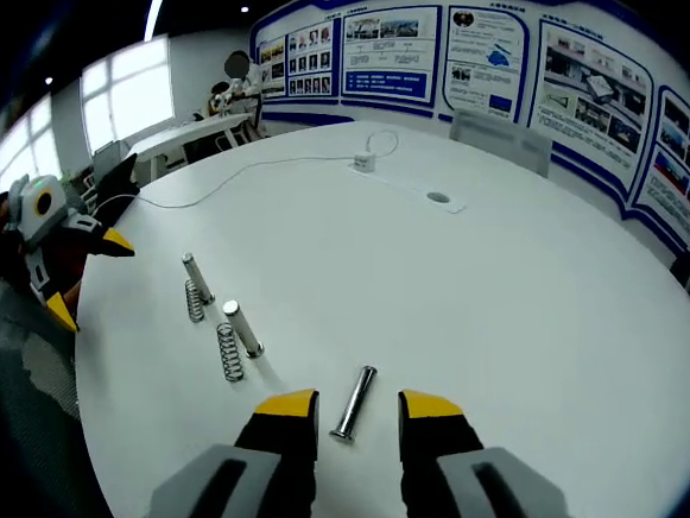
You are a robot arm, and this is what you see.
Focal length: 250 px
1. Is the separation between the spot at pixel <181, 357> and the camera under 30 cm? (Y/N)
Y
2. Does the spot at pixel <293, 69> sit beyond the 680 cm mark from the camera? (Y/N)
N
3. The spot at pixel <242, 136> vs the spot at pixel <409, 187>: is the first one farther from the camera? (Y/N)
Y
